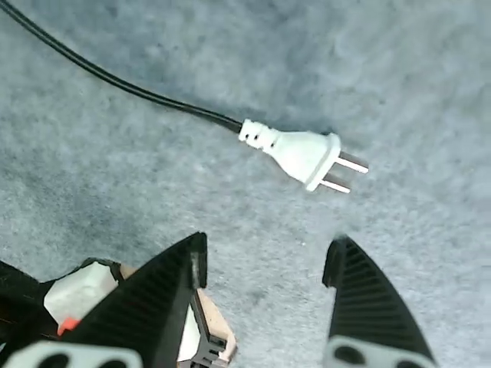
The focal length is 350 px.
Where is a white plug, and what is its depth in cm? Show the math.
Location: (305, 155)
Edge pixels: (286, 172), (315, 133)
Span in the image = √((315 - 286)² + (172 - 133)²) = 49 px
Physical span ≈ 2.0 cm
Distance from the camera = focal length × physical span / span in the image = 350 × 2.0 / 49 = 14.3 cm
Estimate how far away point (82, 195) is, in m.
0.188
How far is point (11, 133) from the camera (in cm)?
16.9
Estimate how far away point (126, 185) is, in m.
0.179
